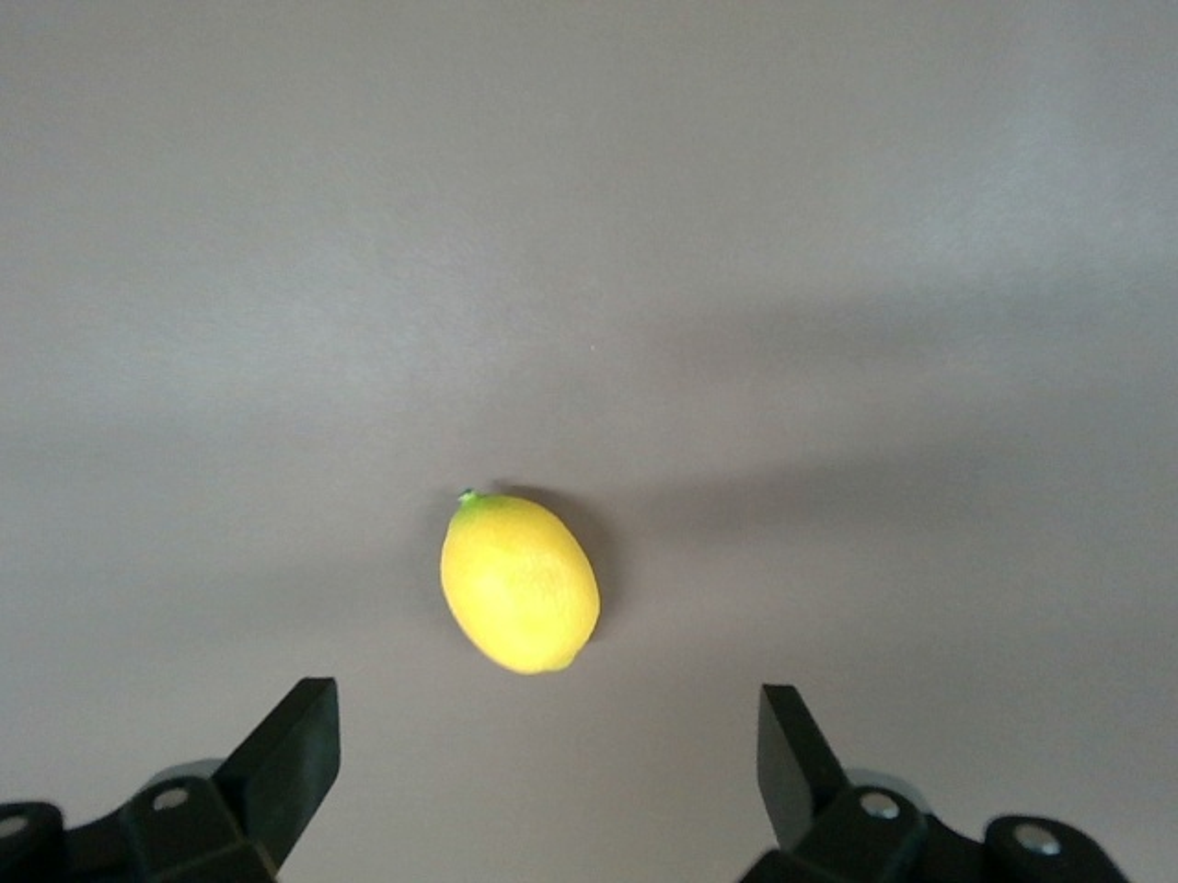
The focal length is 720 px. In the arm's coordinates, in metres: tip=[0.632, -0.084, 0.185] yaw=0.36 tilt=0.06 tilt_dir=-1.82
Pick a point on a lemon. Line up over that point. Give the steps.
Lemon: pixel (518, 574)
Spot straight below the gripper: (585, 531)
Offset right in the picture: about -0.026 m
Offset up in the picture: about -0.009 m
Picture right, in the arm's axes = (cos(yaw), sin(yaw)) = (cos(0.36), sin(0.36)) = (0.936, 0.352)
Picture up, in the arm's axes = (-sin(yaw), cos(yaw)) = (-0.352, 0.936)
Move = offset right * picture right + offset up * picture up = -0.026 * (0.936, 0.352) + (-0.009) * (-0.352, 0.936) = (-0.021, -0.018) m
Goal = tip + move = (0.632, -0.084) + (-0.021, -0.018) = (0.611, -0.102) m
Distance to move = sqrt((-0.021)^2 + (-0.018)^2) = 0.028 m
Already lined up (within 0.02 m)? 0.028 >= 0.02, so no
